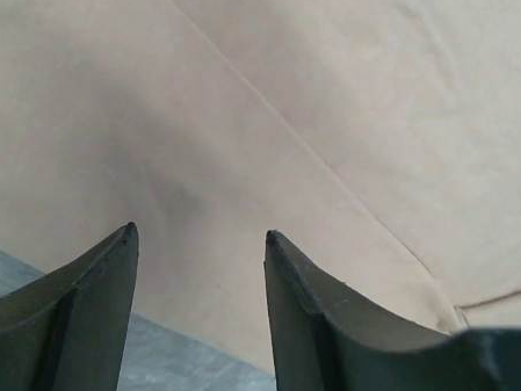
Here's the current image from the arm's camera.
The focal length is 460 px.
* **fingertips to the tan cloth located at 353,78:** 15 centimetres.
